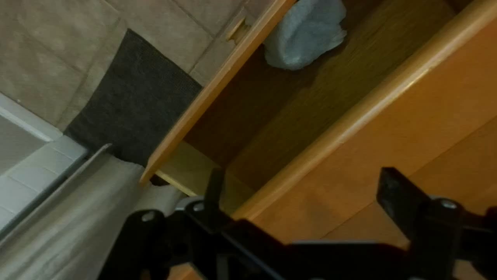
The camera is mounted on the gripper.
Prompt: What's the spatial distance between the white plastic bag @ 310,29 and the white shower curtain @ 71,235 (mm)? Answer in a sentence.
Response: Between the white plastic bag @ 310,29 and the white shower curtain @ 71,235, the distance is 936 mm.

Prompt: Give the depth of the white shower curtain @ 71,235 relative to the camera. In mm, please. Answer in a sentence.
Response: The depth at the white shower curtain @ 71,235 is 904 mm.

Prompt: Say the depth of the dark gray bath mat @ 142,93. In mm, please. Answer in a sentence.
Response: From where the picture was taken, the dark gray bath mat @ 142,93 is about 1187 mm away.

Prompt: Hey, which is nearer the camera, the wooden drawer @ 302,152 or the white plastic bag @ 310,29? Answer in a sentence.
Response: Looking at the wooden drawer @ 302,152 and the white plastic bag @ 310,29, the camera sits closer to the wooden drawer.

